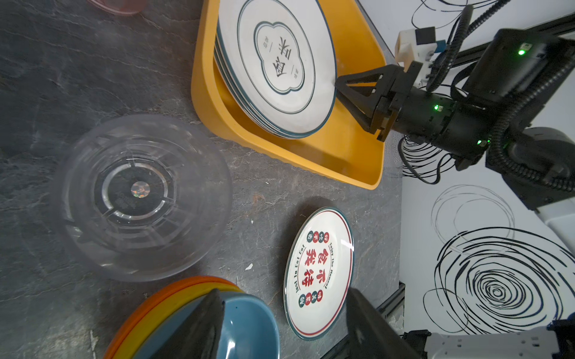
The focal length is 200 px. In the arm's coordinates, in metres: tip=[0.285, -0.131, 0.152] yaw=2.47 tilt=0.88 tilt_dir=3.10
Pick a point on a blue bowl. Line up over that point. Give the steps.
Blue bowl: pixel (250, 333)
Where the gripper would land: (177, 238)
Error right in the image ≈ 0.036 m
Error up in the image ≈ -0.071 m
Image right, in the arm's axes = (cos(yaw), sin(yaw)) = (cos(2.47), sin(2.47)) = (-0.783, 0.622)
Image up, in the arm's axes = (-sin(yaw), cos(yaw)) = (-0.622, -0.783)
Move = error right × image right + error up × image up = 0.036 × (-0.783, 0.622) + (-0.071) × (-0.622, -0.783) = (0.016, 0.078) m
Target = tip + move = (0.285, -0.131) + (0.016, 0.078) = (0.301, -0.053) m
Length of the move = √(0.016² + 0.078²) = 0.080 m
Lined up before the move (within 0.02 m)? 0.080 ≥ 0.02, so no
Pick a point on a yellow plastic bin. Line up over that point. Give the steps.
Yellow plastic bin: pixel (340, 152)
Where the gripper would land: (177, 238)
Error right in the image ≈ 0.301 m
Error up in the image ≈ 0.109 m
Image right, in the arm's axes = (cos(yaw), sin(yaw)) = (cos(2.47), sin(2.47)) = (-0.783, 0.622)
Image up, in the arm's axes = (-sin(yaw), cos(yaw)) = (-0.622, -0.783)
Move = error right × image right + error up × image up = 0.301 × (-0.783, 0.622) + 0.109 × (-0.622, -0.783) = (-0.303, 0.102) m
Target = tip + move = (0.285, -0.131) + (-0.303, 0.102) = (-0.018, -0.029) m
Length of the move = √((-0.303)² + 0.102²) = 0.320 m
Lined up before the move (within 0.02 m)? 0.320 ≥ 0.02, so no
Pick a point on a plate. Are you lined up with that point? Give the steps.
Plate: pixel (320, 262)
Where the gripper would land: (177, 238)
Error right in the image ≈ 0.233 m
Error up in the image ≈ -0.081 m
Image right, in the arm's axes = (cos(yaw), sin(yaw)) = (cos(2.47), sin(2.47)) = (-0.783, 0.622)
Image up, in the arm's axes = (-sin(yaw), cos(yaw)) = (-0.622, -0.783)
Move = error right × image right + error up × image up = 0.233 × (-0.783, 0.622) + (-0.081) × (-0.622, -0.783) = (-0.132, 0.208) m
Target = tip + move = (0.285, -0.131) + (-0.132, 0.208) = (0.153, 0.077) m
Length of the move = √((-0.132)² + 0.208²) = 0.246 m
Lined up (within 0.02 m)? 0.246 ≥ 0.02, so no
